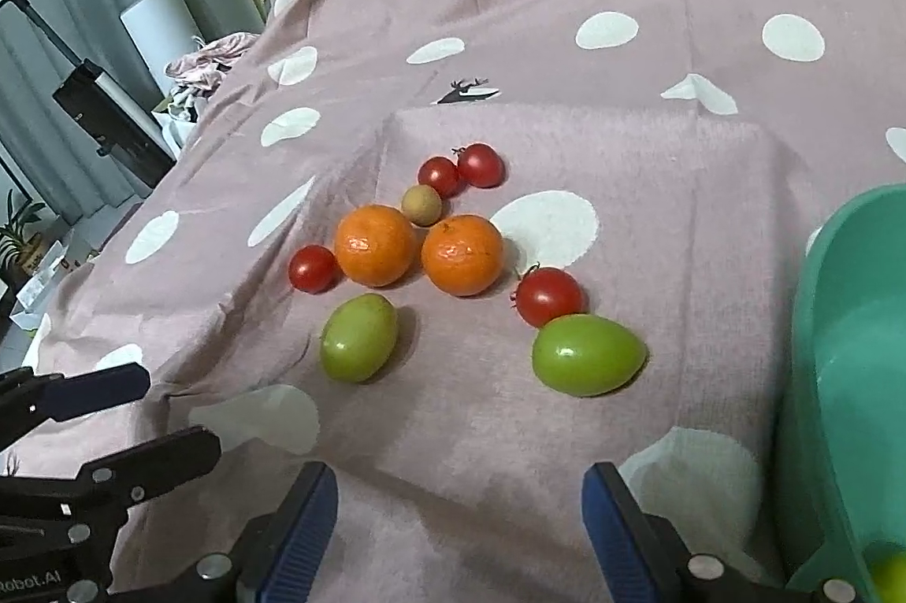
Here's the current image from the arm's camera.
[request] Would it be correct to say the white cylinder located at (162,28) sits farther from the lens than the green fruit located at (582,355)?
A) yes
B) no
[reply] A
[request] After the wrist spins the camera half a turn around its viewing axis, where would the white cylinder located at (162,28) be relative to the green fruit located at (582,355): left or right?
A) left
B) right
[reply] B
[request] Which way, right or left, should the view swing so the shot moves off the white cylinder located at (162,28) and onto the green fruit located at (582,355)?
A) left
B) right
[reply] B
[request] After mirroring the image left-to-right, which would appear higher, the green fruit located at (582,355) or the white cylinder located at (162,28)?
A) the green fruit
B) the white cylinder
[reply] B
